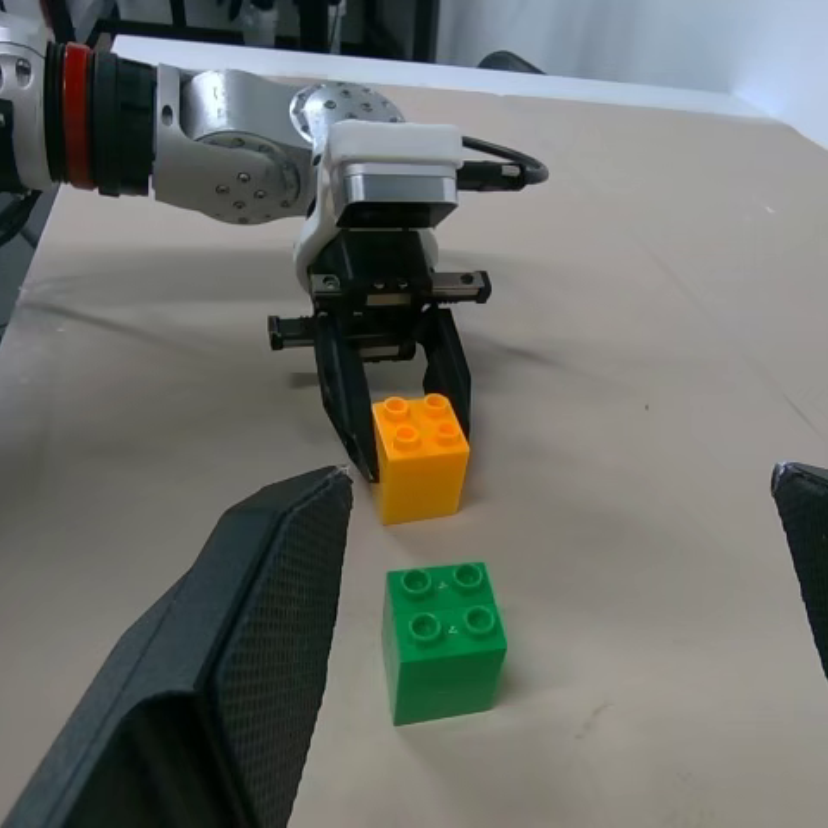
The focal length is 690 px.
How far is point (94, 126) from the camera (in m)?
0.270
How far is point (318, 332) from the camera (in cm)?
29.6
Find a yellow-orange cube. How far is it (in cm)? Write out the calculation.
Pixel: (421, 439)
Opposite edges: (419, 401), (426, 518)
Size in pixels = √((426 − 419)² + (518 − 401)²) = 117 px
True size ≈ 4.5 cm
Distance from the camera = focal length × true size / size in pixels = 690 × 4.5 / 117 = 26.5 cm
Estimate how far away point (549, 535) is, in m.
0.268
